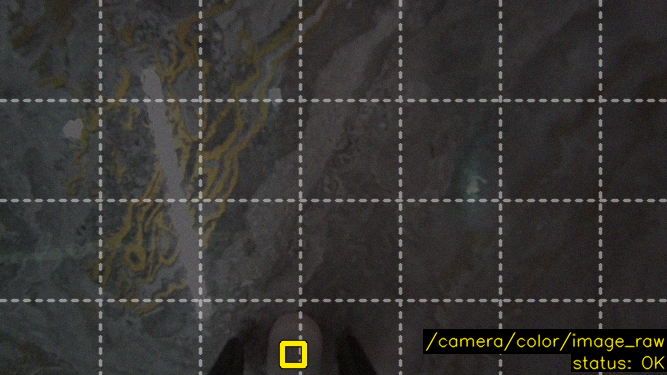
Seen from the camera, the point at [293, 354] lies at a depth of 9 centimetres.
